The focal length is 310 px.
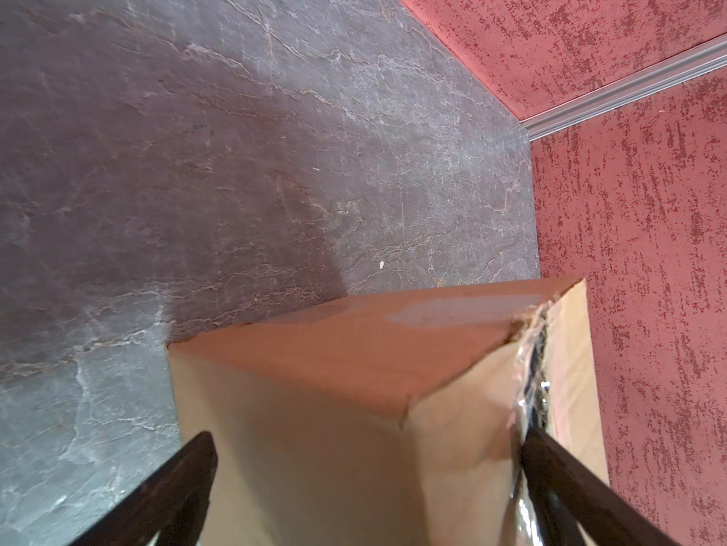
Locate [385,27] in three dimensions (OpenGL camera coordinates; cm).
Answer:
(2.3, 24.0, -32.0)

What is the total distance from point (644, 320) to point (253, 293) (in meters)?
0.650

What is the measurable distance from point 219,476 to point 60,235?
12.3 centimetres

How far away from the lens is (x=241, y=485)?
0.355ft

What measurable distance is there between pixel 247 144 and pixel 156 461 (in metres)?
0.179

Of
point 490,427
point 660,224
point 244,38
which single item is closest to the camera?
point 490,427

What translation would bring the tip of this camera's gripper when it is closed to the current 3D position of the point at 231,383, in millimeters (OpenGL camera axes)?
(-46, 15, -12)

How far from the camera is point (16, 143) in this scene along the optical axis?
13.5 centimetres

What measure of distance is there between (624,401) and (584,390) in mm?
587

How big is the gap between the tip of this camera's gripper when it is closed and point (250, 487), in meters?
0.043

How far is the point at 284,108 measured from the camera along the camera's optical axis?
228 millimetres

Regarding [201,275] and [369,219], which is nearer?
[201,275]

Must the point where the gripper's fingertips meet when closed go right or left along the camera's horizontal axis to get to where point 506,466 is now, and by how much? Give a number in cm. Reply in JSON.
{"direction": "right", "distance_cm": 3.5}

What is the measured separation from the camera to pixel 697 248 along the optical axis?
18.95 inches

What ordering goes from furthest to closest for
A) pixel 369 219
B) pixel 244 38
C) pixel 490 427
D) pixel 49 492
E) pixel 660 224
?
pixel 660 224
pixel 369 219
pixel 244 38
pixel 49 492
pixel 490 427

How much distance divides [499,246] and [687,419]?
0.404 m

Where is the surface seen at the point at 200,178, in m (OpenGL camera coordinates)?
(-0.097, 0.053, -0.184)

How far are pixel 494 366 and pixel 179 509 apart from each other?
0.284 ft

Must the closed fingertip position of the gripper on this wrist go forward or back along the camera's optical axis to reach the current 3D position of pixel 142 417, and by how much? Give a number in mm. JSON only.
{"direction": "forward", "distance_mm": 62}

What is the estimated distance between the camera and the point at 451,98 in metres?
0.406

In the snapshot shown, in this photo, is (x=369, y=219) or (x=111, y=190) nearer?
(x=111, y=190)

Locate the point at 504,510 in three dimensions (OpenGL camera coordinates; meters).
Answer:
(0.035, -0.056, -0.077)

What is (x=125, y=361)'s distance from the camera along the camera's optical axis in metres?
0.154

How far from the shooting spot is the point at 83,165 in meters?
0.149

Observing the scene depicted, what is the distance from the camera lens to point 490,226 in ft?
1.498

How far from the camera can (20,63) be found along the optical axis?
13.8cm

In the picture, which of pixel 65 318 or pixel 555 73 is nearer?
pixel 65 318
